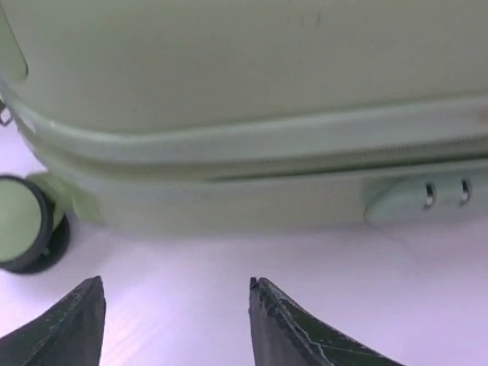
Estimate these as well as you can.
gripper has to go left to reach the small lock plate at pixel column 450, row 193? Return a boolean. False
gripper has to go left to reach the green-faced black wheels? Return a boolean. True
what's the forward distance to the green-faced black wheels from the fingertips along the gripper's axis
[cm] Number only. 9.1
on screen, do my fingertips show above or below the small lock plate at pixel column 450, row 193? Below
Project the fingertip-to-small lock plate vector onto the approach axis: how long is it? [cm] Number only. 5.8
